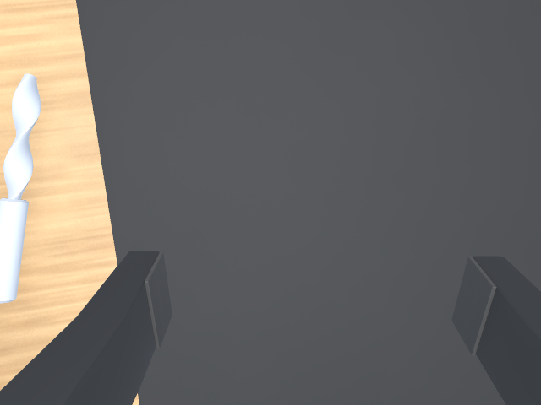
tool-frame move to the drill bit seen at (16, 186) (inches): 5 to the left; 0 up; 3 forward
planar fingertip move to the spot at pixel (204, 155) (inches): 2 to the left; 0 up
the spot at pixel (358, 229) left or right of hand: right
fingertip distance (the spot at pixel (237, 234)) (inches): 3
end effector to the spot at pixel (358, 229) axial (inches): 3
